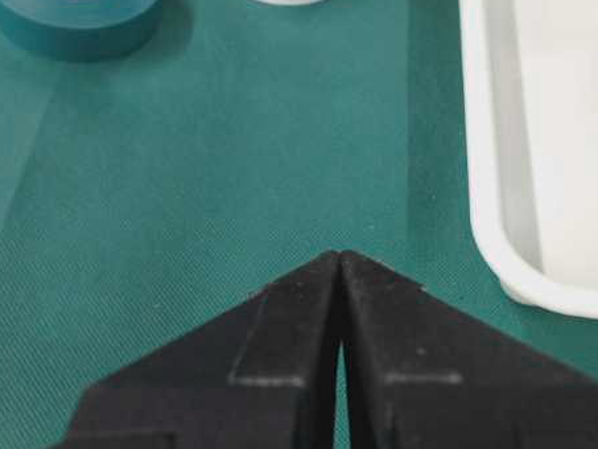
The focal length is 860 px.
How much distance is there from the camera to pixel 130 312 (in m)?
0.274

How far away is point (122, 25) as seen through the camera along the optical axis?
12.94 inches

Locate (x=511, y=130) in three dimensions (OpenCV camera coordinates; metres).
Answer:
(0.087, -0.038, 0.348)

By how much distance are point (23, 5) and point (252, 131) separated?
96mm

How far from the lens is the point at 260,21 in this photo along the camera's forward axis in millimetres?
363

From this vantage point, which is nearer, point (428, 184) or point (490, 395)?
point (490, 395)

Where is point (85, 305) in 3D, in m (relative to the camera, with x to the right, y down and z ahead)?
(-0.068, 0.026, 0.273)

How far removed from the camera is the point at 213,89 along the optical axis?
13.25 inches

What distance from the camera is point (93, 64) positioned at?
0.334 metres

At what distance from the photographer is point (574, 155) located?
347mm

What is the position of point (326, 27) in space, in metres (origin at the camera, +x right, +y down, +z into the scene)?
(0.012, -0.084, 0.367)

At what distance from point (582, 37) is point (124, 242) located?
233 millimetres

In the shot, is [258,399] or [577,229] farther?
[577,229]

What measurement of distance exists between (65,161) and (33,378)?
0.083 metres

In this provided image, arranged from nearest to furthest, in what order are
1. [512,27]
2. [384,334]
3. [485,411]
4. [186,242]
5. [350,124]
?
1. [485,411]
2. [384,334]
3. [186,242]
4. [350,124]
5. [512,27]

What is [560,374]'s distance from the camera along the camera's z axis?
8.7 cm

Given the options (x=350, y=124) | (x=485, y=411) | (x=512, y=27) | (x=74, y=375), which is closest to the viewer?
(x=485, y=411)

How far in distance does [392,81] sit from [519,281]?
0.126 m

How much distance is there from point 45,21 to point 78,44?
0.014 m

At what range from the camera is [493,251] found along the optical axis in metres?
0.260

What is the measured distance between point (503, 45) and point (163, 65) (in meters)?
0.149

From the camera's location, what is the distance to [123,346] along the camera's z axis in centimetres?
26.7

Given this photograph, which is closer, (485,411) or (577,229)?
(485,411)
